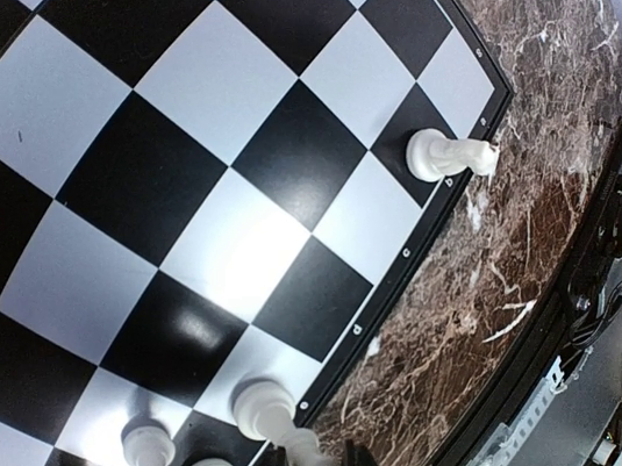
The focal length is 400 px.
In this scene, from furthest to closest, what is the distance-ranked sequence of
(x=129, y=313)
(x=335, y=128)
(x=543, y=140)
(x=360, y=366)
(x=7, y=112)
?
(x=543, y=140) → (x=360, y=366) → (x=335, y=128) → (x=129, y=313) → (x=7, y=112)

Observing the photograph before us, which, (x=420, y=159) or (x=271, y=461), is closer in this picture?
(x=271, y=461)

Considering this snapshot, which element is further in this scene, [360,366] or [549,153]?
[549,153]

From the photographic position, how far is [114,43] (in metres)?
0.079

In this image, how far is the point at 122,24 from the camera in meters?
0.079

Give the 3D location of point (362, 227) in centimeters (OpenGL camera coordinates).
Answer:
(1.6, 0.2, -12.4)

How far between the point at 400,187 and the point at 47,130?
10.5 centimetres

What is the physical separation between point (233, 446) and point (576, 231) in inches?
10.25

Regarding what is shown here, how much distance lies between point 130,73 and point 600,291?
1.137 feet

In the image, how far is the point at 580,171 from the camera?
0.233 meters

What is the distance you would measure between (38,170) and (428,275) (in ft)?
0.494

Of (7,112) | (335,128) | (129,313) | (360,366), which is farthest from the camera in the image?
(360,366)

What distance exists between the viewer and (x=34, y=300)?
0.080m

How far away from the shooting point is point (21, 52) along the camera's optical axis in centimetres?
6.8

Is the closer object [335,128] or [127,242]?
[127,242]

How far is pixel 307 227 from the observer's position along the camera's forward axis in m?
0.114

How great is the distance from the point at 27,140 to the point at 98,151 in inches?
0.70

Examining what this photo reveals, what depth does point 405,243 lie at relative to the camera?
135mm

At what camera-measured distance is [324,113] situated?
11.1cm

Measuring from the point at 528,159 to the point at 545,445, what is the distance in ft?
0.984

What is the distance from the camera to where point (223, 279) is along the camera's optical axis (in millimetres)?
105

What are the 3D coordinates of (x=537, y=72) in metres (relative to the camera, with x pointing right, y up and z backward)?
(0.127, 0.092, -0.189)

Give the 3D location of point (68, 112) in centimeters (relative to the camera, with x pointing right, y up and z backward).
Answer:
(-5.5, 2.8, -7.7)
